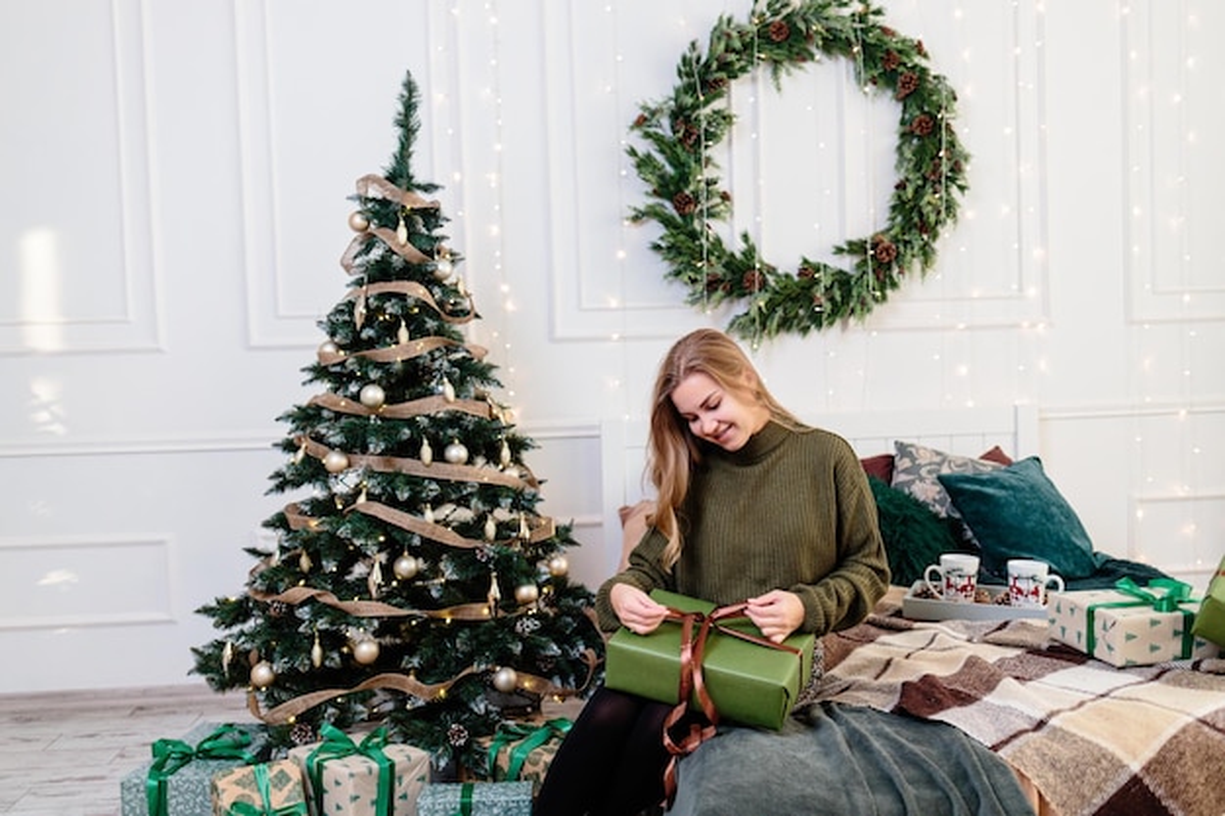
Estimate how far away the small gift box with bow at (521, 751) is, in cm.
233.8
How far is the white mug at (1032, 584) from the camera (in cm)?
259.2
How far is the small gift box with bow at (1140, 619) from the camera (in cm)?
211.1
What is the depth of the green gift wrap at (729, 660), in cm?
181.4
